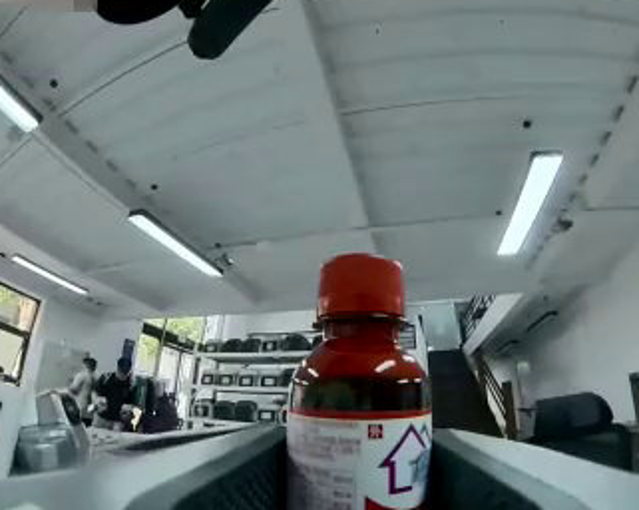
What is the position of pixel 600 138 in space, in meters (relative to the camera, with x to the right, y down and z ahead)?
(1.932, -0.884, 1.524)

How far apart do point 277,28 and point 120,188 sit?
1.80 meters

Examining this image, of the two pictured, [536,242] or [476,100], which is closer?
[476,100]

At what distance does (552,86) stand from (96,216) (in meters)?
3.86

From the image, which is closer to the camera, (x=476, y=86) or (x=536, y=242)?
(x=476, y=86)

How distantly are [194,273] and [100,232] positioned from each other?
1.20m

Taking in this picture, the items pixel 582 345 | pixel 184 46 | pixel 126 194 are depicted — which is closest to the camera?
pixel 184 46

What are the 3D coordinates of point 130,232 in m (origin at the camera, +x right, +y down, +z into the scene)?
(-1.963, -0.259, 2.934)

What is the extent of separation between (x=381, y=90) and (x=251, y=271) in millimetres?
2617

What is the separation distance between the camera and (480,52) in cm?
130.0

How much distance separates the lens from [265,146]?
2.03 m

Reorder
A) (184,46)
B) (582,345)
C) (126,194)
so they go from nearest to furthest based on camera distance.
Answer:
(184,46)
(126,194)
(582,345)

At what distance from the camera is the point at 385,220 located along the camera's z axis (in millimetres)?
2656

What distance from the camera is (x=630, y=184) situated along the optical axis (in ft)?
5.70

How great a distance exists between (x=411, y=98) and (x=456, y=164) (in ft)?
2.12

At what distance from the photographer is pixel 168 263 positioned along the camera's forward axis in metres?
3.51

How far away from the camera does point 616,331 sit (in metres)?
2.56

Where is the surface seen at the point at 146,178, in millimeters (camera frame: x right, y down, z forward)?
(-1425, -637, 2333)

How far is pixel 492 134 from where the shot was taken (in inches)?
67.99

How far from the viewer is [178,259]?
3.42 meters

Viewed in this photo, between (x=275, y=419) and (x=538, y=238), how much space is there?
137.12 inches

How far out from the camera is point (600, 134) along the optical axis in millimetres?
1502

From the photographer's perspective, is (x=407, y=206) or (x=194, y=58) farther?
(x=407, y=206)
